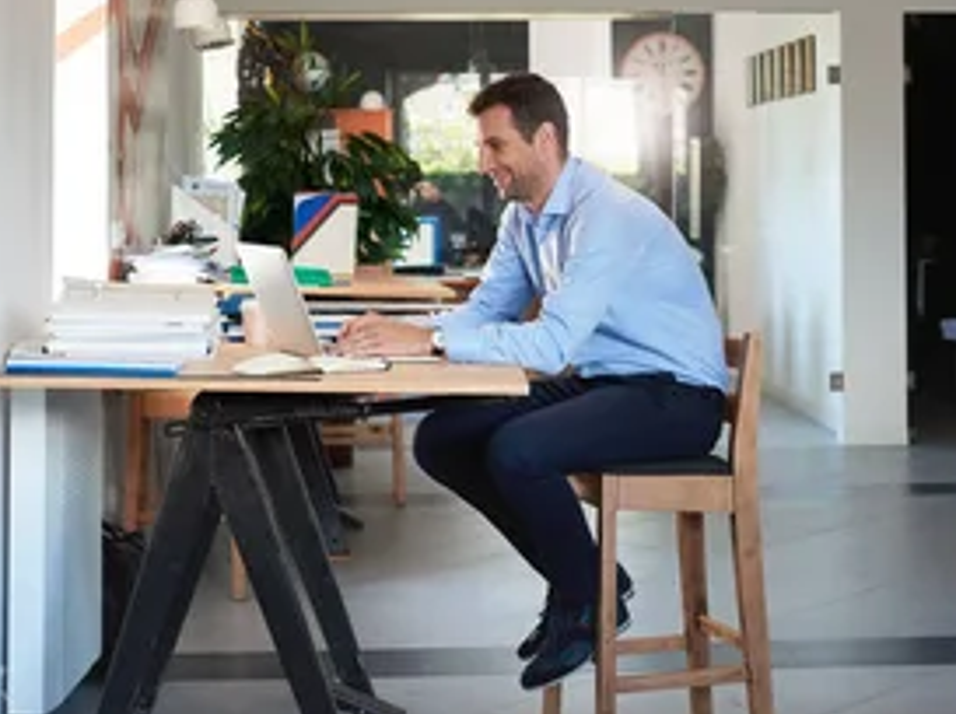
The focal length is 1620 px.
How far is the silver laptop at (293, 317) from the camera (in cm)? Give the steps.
Endpoints: (236, 246), (426, 354)
True span ≈ 44.3 cm
Span in pixels = √((426 − 236)² + (354 − 246)²) = 219 px
Distance = focal length × true span ÷ span in pixels = 1620 × 44.3 ÷ 219 = 327.7 cm
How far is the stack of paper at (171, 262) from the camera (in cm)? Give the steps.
Endpoints: (128, 265), (213, 265)
True span ≈ 24.2 cm
Span in pixels = 213 − 128 = 85 px
Distance = focal length × true span ÷ span in pixels = 1620 × 24.2 ÷ 85 = 461.2 cm
